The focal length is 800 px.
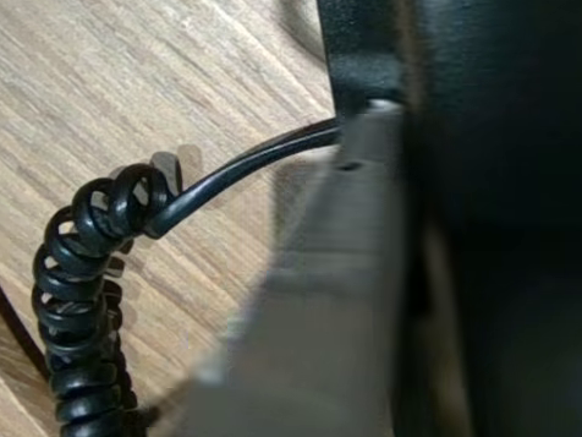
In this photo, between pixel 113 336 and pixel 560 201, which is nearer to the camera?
pixel 560 201

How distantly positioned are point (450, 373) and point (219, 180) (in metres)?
0.095

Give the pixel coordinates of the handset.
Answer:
(534,29)

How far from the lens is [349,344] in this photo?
2.67 inches

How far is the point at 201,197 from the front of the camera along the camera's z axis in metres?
0.192

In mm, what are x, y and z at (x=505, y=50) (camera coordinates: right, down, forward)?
(24, -19, 85)

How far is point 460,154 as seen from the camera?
9.1 cm

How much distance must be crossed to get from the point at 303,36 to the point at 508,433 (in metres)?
0.115

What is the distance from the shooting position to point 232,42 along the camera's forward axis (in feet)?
0.646

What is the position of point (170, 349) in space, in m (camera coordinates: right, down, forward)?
(-0.030, 0.034, 0.226)

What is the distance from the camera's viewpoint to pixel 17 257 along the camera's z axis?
225mm

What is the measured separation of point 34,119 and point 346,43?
0.094 m

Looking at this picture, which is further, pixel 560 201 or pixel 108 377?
pixel 108 377

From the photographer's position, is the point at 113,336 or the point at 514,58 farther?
the point at 113,336

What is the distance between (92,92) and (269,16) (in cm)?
4.9

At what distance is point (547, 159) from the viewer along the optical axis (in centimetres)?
8.8

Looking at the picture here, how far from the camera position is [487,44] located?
85 millimetres

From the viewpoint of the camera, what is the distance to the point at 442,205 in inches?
3.66
